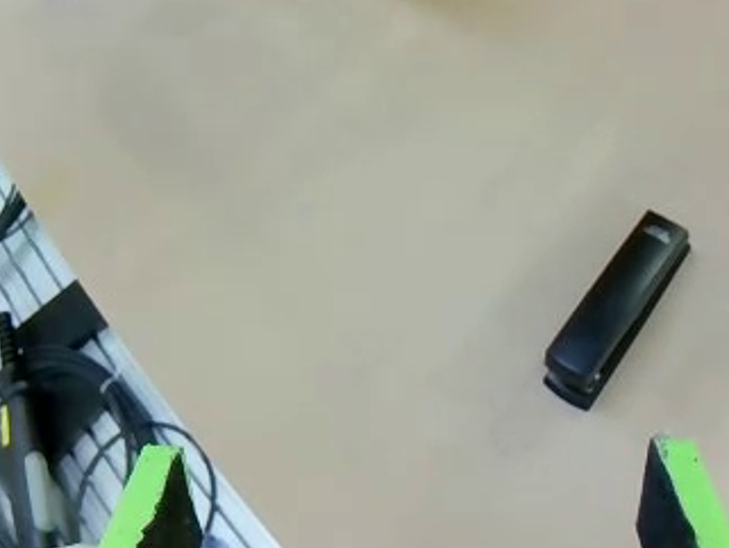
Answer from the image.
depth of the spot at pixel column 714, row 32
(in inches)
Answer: Approx. 19.8in.
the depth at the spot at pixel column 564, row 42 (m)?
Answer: Approx. 0.552m.
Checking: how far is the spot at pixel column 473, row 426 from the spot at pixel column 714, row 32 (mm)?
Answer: Approx. 303mm.
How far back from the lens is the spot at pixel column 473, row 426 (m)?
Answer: Approx. 0.510m.
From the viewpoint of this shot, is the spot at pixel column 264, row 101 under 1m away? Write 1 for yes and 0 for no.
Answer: 1
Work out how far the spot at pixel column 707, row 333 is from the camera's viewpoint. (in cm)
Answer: Approx. 45.9cm.
